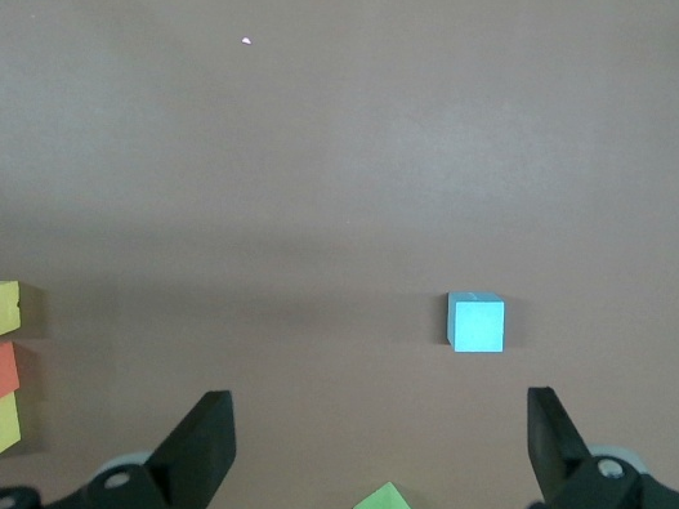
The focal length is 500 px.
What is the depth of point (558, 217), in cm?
65.3
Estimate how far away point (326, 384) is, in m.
0.642
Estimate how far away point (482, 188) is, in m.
0.644
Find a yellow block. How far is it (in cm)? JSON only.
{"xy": [9, 289], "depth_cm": 59.0}
